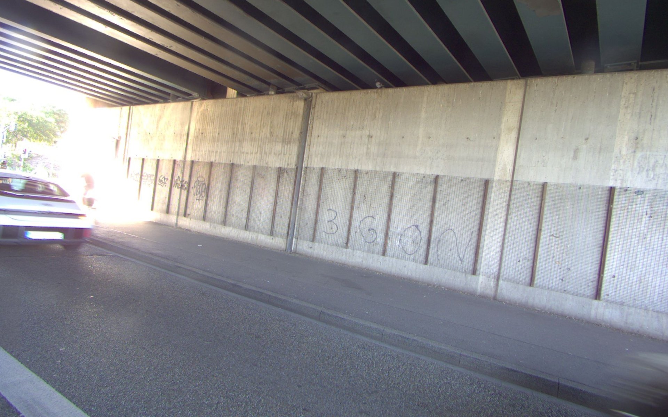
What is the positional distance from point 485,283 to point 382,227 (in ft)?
8.52

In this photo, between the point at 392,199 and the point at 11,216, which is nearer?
the point at 11,216

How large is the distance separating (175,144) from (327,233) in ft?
25.0

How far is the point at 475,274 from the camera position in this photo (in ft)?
24.0

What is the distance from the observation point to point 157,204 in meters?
13.5

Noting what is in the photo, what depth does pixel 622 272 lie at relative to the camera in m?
6.13

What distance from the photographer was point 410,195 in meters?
8.20

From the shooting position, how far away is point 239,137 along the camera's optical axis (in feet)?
37.0

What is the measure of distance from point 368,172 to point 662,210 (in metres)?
5.66

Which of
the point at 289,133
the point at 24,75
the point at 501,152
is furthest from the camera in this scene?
the point at 24,75

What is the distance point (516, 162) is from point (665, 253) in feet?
9.25

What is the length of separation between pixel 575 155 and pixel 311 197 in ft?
20.2

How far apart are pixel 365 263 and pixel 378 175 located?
2.16m

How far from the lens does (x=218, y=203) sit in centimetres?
1163

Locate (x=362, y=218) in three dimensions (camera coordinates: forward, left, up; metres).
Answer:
(8.80, -0.70, -0.02)

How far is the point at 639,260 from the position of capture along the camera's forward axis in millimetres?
6011

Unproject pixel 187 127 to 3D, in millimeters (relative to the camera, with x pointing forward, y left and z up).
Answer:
(12771, 5507, 3245)

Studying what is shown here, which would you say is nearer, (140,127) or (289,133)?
(289,133)

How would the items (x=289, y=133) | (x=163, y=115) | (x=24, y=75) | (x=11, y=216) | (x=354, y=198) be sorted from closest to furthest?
1. (x=11, y=216)
2. (x=354, y=198)
3. (x=289, y=133)
4. (x=163, y=115)
5. (x=24, y=75)

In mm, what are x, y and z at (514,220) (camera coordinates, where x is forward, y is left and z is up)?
(7015, -3653, -46)

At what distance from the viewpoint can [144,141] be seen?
1421 centimetres

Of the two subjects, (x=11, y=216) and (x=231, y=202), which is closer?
(x=11, y=216)

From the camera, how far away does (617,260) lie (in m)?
6.18
